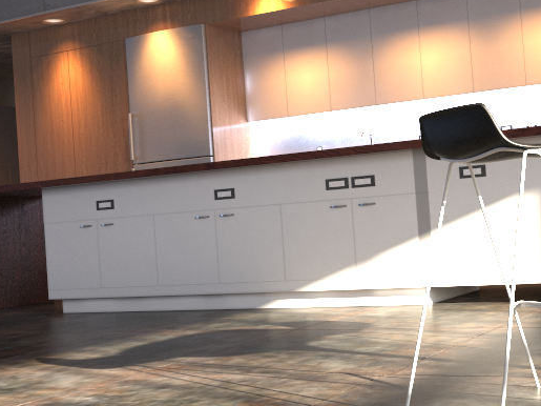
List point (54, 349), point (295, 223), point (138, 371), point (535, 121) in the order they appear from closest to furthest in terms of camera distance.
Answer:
point (138, 371) → point (54, 349) → point (295, 223) → point (535, 121)

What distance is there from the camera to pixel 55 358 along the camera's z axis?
4.56m

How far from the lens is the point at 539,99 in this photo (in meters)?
7.85

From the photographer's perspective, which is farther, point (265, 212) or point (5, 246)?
point (5, 246)

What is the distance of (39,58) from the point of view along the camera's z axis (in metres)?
10.1

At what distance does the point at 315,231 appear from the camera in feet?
19.0

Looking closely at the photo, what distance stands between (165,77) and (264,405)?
652 centimetres

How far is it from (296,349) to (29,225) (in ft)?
15.8

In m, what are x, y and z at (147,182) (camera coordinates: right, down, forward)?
(-0.82, -0.14, 6.54)

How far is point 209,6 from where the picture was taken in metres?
8.87

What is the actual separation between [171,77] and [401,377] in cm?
631

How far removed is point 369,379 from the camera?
319 cm

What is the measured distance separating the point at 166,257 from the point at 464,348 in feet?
10.4

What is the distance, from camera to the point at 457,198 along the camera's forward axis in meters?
5.23

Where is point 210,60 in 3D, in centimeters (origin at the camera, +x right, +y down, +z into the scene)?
(-56, -134, 893)

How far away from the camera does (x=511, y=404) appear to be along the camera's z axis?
2.57m

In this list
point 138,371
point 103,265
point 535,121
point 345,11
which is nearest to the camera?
point 138,371

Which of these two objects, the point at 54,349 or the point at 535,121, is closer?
the point at 54,349

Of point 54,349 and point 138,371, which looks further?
point 54,349

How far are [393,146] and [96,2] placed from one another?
466 centimetres

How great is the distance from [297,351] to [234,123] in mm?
5375

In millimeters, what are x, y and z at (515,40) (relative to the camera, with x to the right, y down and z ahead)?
(2074, -1388, 7715)

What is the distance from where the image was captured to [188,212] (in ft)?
20.8
